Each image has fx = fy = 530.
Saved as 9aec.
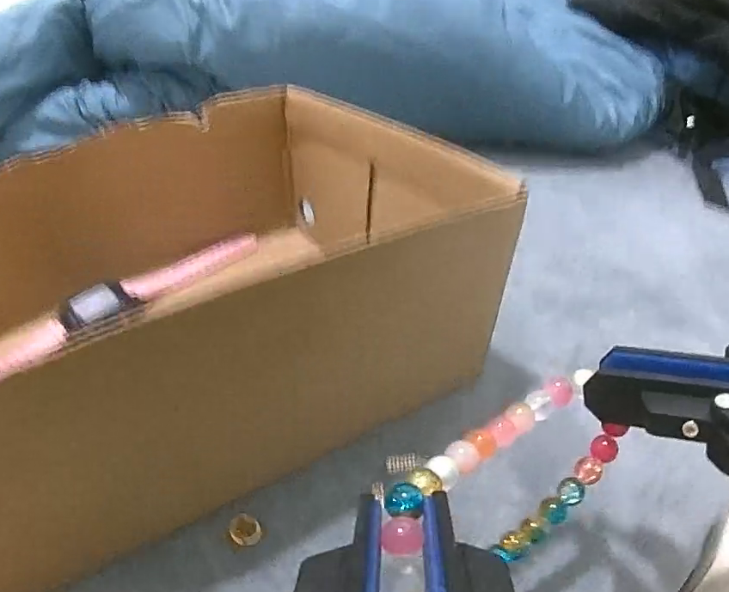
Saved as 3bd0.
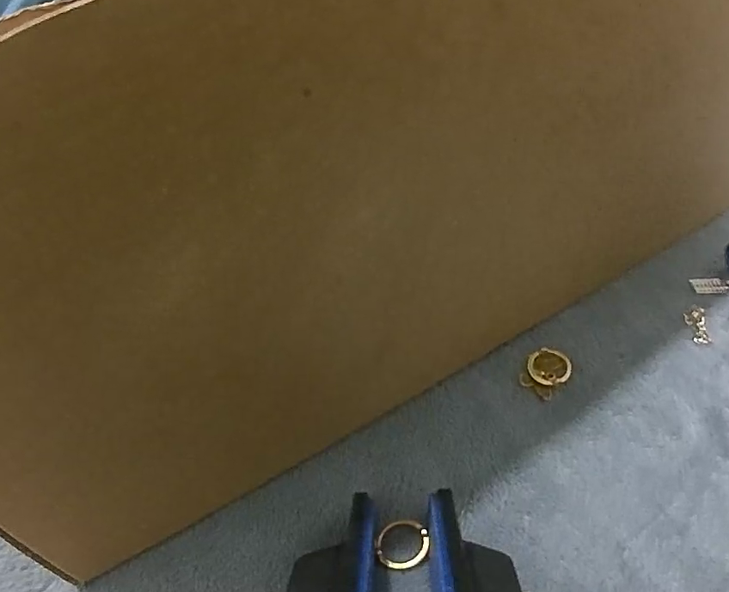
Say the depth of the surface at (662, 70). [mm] 109
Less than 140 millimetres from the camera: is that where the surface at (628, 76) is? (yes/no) yes
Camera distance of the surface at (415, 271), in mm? 105
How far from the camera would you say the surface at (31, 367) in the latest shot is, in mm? 68
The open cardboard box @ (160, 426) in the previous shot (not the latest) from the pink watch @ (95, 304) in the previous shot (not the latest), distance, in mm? 179
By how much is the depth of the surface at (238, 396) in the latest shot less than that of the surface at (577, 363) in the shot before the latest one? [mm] 209
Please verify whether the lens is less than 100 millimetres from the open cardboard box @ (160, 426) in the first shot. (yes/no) no
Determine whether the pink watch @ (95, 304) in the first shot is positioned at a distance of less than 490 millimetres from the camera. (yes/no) yes
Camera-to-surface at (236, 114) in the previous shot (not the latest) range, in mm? 353
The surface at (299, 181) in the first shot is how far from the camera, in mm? 392
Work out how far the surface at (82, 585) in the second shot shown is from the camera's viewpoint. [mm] 102
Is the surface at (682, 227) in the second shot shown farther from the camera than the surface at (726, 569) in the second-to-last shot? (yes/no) no
